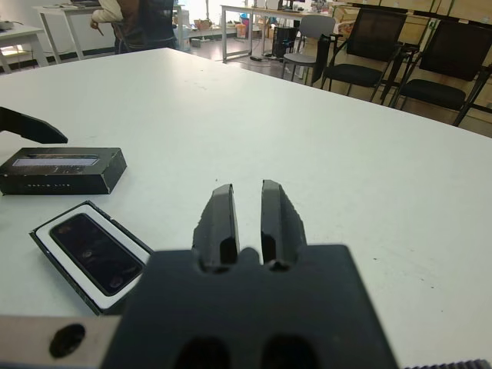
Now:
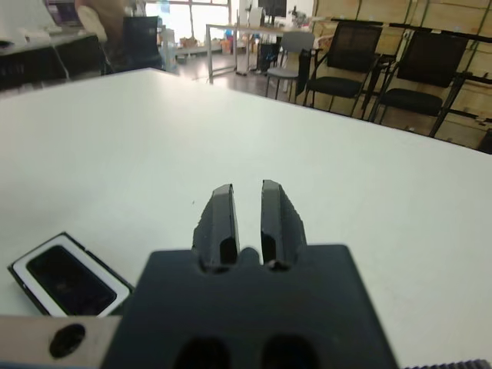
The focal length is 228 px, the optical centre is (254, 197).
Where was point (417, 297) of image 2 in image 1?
[453, 287]
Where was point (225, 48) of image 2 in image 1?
[240, 31]
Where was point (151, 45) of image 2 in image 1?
[166, 26]
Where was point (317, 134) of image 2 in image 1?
[342, 118]
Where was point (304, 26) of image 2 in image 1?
[323, 11]
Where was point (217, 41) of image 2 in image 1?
[232, 24]
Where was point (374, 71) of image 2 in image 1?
[396, 60]
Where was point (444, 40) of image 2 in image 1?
[472, 31]
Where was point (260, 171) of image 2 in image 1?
[284, 152]
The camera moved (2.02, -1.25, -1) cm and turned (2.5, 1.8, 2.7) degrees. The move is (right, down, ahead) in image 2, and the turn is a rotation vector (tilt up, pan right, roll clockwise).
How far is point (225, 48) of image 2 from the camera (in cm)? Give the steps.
Same point in image 1: (240, 31)
Lens distortion: small
Corrected for the turn = (240, 31) rotated by (-2.5, -1.8, -2.7) degrees = (226, 46)
Disparity in y = 46 - 48 = -2 px, too small to triangulate
Estimated depth: about 403.5 cm
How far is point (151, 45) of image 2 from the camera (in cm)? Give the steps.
Same point in image 1: (166, 26)
Lens distortion: small
Corrected for the turn = (166, 26) rotated by (-2.5, -1.8, -2.7) degrees = (153, 43)
Disparity in x = 153 - 151 = 2 px, too small to triangulate
Estimated depth: about 203.7 cm
